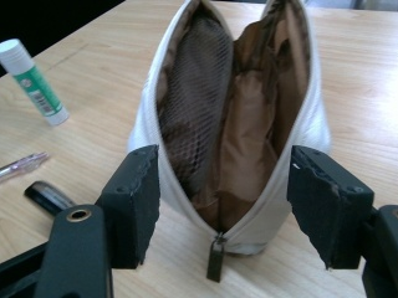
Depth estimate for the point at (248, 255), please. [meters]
0.183m, roughly.
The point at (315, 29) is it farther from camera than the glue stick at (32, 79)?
Yes
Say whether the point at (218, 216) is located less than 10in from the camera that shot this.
Yes
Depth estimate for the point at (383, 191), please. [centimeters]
About 19.7cm from the camera.
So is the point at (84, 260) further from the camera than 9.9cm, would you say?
No
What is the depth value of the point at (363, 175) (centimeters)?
Maybe 20.9cm.
